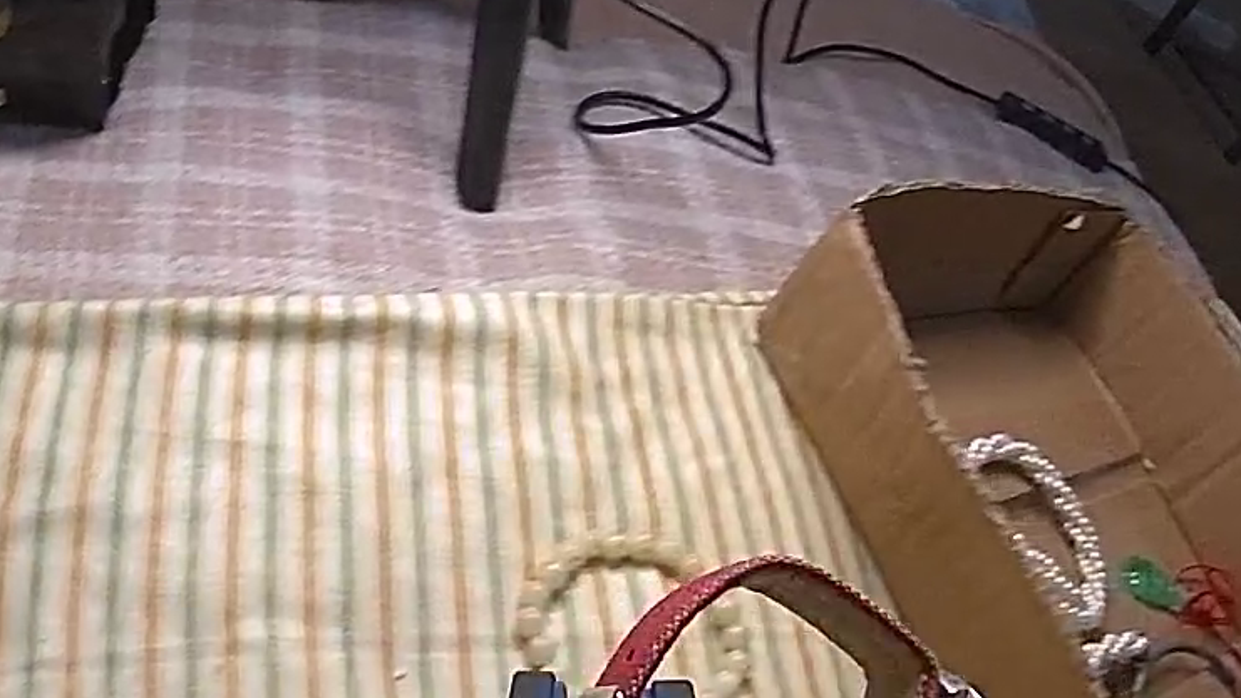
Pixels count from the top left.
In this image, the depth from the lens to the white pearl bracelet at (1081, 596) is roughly 31.1cm.
